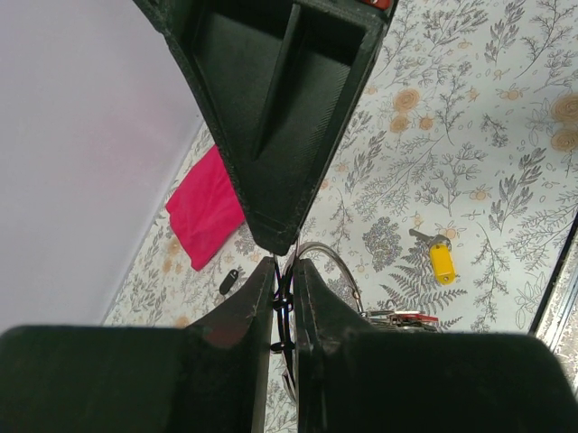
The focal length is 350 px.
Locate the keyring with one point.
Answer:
[338,262]

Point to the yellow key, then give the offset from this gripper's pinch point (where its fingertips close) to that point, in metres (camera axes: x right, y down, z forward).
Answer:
(442, 262), offset (0.183, 0.030, 0.268)

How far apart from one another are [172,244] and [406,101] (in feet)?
1.691

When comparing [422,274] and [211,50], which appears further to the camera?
[422,274]

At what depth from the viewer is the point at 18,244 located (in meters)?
0.636

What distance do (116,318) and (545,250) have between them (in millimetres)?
768

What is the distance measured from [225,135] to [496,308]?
37.5 cm

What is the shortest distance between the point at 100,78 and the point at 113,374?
76.7cm

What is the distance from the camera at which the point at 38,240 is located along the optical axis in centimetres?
65.8

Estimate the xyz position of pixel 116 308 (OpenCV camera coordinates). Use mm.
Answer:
(-379, 190, 758)

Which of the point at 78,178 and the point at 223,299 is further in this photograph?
the point at 78,178

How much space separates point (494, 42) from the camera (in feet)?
1.559

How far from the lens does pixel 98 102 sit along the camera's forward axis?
0.665 m

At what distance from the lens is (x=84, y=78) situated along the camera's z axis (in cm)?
63.7

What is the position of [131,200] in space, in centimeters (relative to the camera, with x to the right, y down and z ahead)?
(-35.2, -4.6, 77.1)

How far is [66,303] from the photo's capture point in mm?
730

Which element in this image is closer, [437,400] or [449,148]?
[437,400]

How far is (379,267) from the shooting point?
0.463 metres

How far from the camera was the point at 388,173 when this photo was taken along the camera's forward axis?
0.500m
